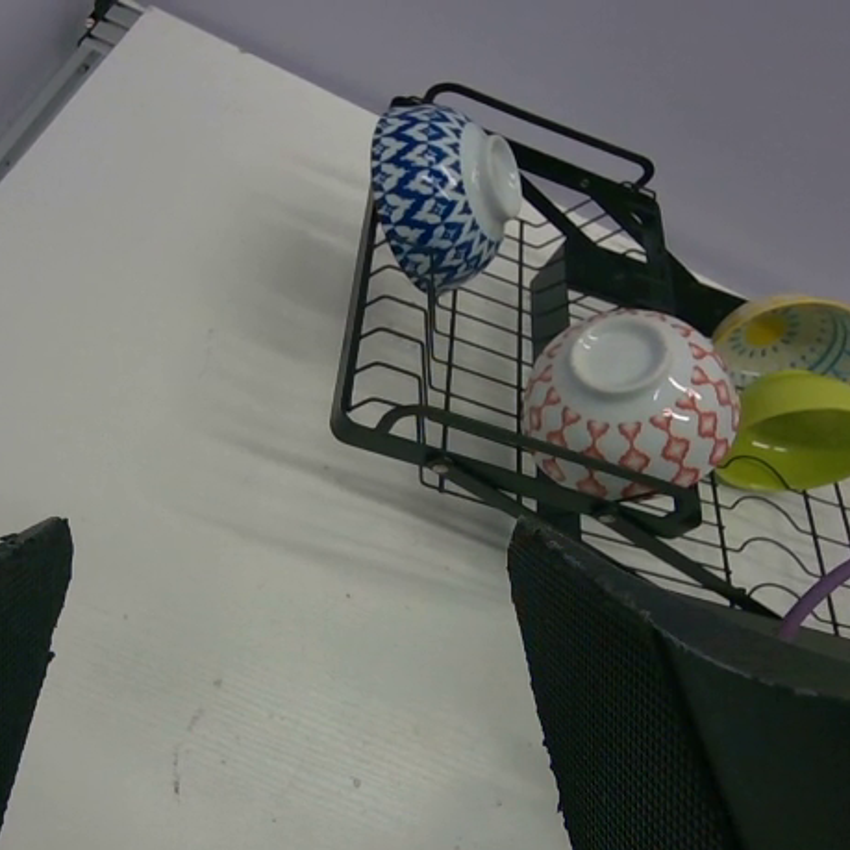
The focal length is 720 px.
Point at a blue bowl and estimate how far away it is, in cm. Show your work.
Pixel: (443, 176)
Endpoints: (435, 107), (460, 284)
Size in pixels = √((460 − 435)² + (284 − 107)²) = 179 px
Physical size ≈ 10.0 cm
Depth = focal length × physical size / size in pixels = 720 × 10.0 / 179 = 40.2 cm
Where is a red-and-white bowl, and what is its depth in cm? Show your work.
Pixel: (632, 389)
Endpoints: (540, 357), (737, 421)
Size in pixels = √((737 − 540)² + (421 − 357)²) = 207 px
Physical size ≈ 10.6 cm
Depth = focal length × physical size / size in pixels = 720 × 10.6 / 207 = 36.9 cm
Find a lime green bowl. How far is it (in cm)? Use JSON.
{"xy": [810, 434], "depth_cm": 52.0}
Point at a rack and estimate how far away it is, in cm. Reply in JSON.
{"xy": [426, 384], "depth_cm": 41.2}
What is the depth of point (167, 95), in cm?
58.7
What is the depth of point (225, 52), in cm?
63.4
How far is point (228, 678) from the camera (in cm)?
39.1
